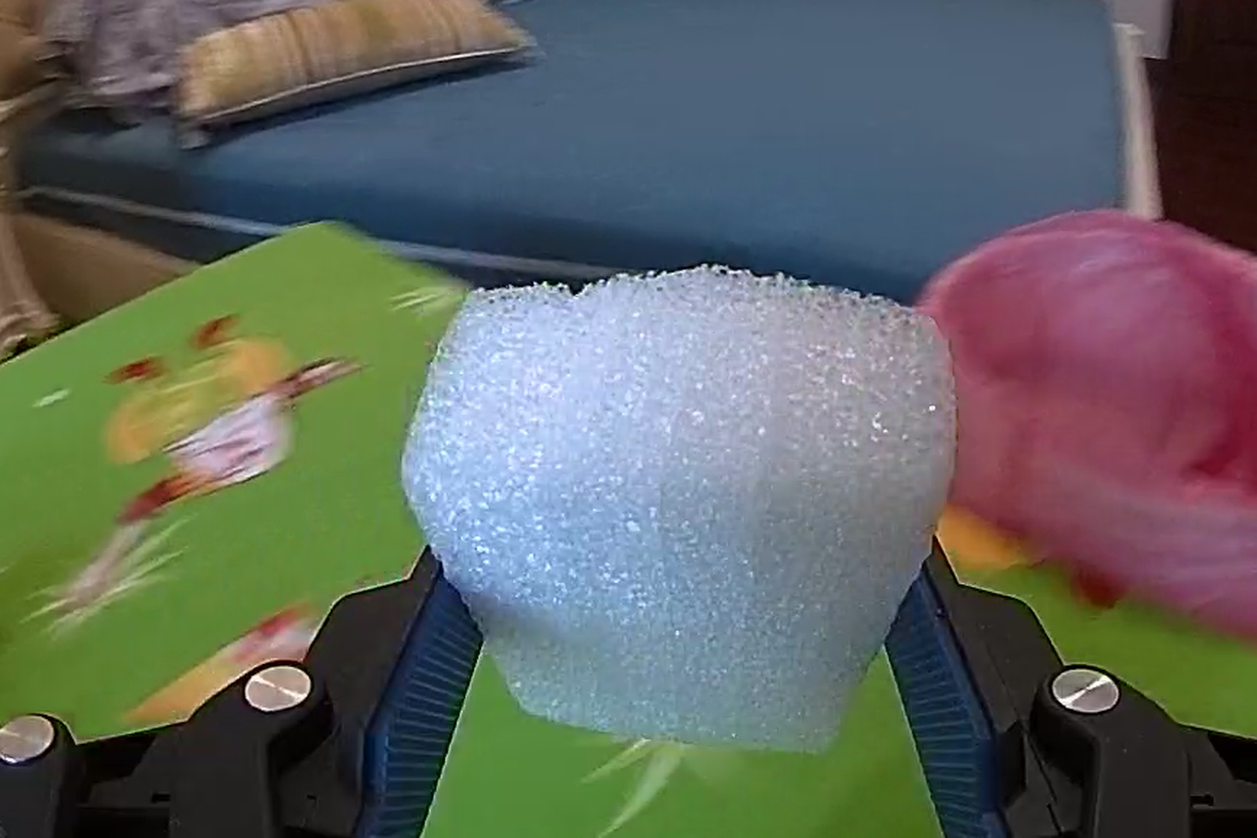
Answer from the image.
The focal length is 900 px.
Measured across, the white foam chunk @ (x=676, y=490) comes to 5.4 cm.
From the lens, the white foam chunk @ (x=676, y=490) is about 8.3 cm away.
